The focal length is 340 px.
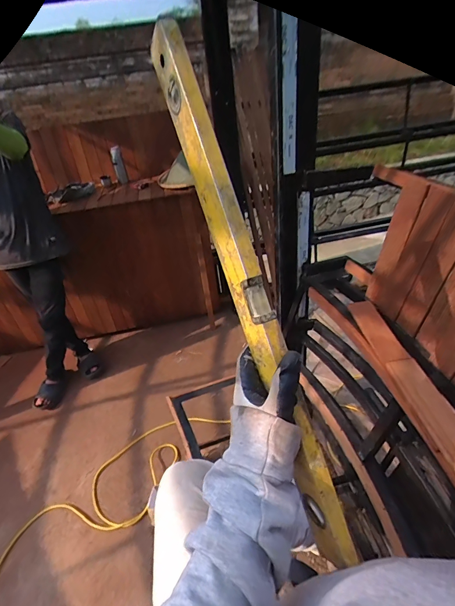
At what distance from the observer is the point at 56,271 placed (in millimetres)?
1674

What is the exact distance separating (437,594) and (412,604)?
1.6 cm

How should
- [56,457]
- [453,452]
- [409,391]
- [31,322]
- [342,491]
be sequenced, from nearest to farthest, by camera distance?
[453,452] → [409,391] → [342,491] → [56,457] → [31,322]

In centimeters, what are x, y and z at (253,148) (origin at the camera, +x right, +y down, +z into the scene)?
(16.6, -99.2, 219.2)

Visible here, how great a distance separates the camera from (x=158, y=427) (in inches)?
60.76

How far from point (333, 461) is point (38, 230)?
152.6 cm

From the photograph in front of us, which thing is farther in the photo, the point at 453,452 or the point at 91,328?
the point at 91,328

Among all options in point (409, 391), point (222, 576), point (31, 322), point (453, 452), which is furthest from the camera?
point (31, 322)

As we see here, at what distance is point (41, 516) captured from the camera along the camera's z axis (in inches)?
53.81

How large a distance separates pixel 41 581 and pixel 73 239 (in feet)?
4.81

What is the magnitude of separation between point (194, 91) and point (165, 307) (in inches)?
68.93

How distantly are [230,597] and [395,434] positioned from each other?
0.77 metres

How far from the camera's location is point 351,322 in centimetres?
91.2

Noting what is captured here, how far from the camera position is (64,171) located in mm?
2034

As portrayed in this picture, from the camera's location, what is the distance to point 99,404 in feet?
5.74

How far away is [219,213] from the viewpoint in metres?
0.36

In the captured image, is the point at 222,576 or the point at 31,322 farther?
the point at 31,322

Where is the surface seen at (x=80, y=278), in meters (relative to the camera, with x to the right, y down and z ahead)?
(-0.842, -0.141, 1.950)

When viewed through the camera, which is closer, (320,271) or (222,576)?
(222,576)

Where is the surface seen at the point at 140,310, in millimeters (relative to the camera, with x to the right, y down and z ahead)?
(-528, 48, 2075)

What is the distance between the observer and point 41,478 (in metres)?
1.50

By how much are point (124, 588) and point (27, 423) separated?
3.032 ft

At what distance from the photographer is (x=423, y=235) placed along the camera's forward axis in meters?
0.79
